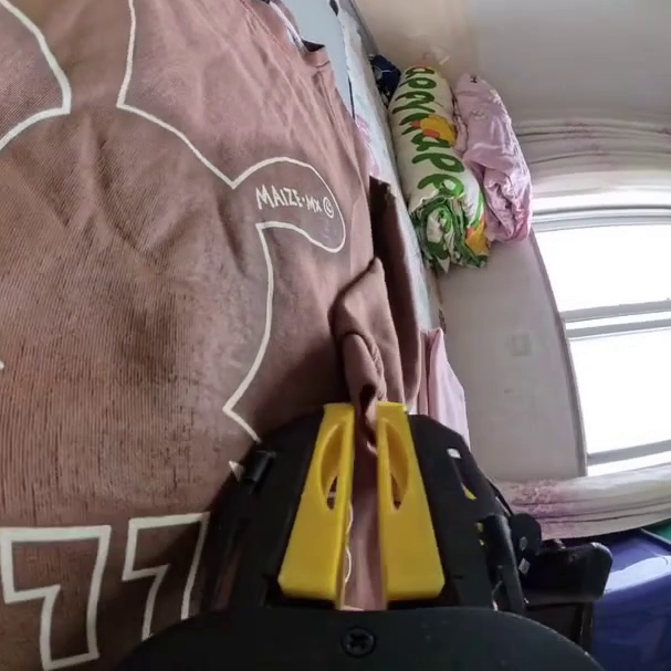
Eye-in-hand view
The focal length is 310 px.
(1) Using depth, how far is pixel column 612, row 428 from pixel column 504, row 215? Reply in plain English.
Solution: 101.9 cm or so.
(2) Measure how far pixel column 472, row 303 and pixel column 458, row 292 are from each other. Reply in plain English.
Solution: Estimated: 8.1 cm.
(3) Estimate the real-world distance between pixel column 637, row 437 and pixel column 614, row 231. Reply in plain English.
Solution: Approximately 109.4 cm.
(4) i need the depth for pixel column 637, row 437
Reply in plain English.
Solution: That's 89.2 cm.
(5) How far from the camera would you say pixel column 612, row 428 is? Reply in plain English.
Solution: Somewhere near 96.6 cm.
(6) Of pixel column 604, row 419 and pixel column 614, row 231, which is a longer way from the camera? Reply in plain English.
Solution: Pixel column 614, row 231 is the more distant one.
